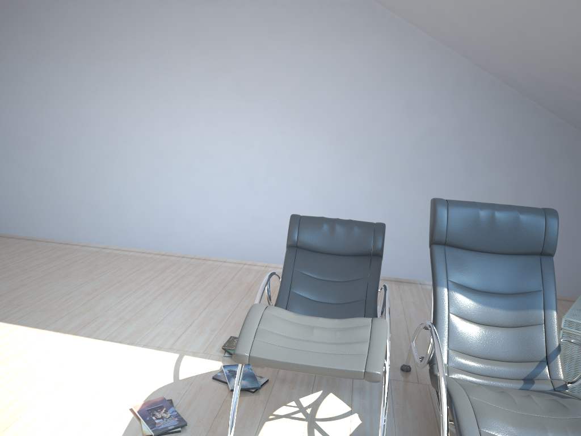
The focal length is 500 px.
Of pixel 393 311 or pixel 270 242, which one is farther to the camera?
pixel 270 242

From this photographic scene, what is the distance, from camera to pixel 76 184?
19.6 ft

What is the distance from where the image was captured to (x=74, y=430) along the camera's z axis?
262cm

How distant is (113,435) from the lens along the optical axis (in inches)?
102

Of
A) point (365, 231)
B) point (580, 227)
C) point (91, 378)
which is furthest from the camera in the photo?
point (580, 227)

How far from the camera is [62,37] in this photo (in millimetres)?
5699

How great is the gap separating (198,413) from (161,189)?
11.4 feet

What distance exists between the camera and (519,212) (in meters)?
3.03

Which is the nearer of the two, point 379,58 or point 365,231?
point 365,231

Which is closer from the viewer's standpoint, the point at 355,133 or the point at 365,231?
the point at 365,231

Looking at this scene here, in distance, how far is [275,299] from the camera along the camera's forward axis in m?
4.76

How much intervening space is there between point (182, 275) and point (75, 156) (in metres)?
2.04

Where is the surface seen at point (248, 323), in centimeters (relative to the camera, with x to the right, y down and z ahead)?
(-19, 49, 235)

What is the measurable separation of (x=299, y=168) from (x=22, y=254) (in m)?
3.22

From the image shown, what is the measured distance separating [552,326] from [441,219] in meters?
0.84

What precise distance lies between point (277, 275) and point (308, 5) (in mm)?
3128

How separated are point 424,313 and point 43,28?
5.16m

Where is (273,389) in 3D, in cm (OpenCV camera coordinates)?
(-11, 107, 316)

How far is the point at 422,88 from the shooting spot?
5.23 m

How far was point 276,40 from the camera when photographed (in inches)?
211

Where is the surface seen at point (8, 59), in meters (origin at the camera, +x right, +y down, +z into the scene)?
(-3.27, -1.83, 5.84)

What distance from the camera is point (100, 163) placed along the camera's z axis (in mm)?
5895

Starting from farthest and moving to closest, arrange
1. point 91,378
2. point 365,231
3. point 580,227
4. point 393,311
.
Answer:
point 580,227, point 393,311, point 365,231, point 91,378
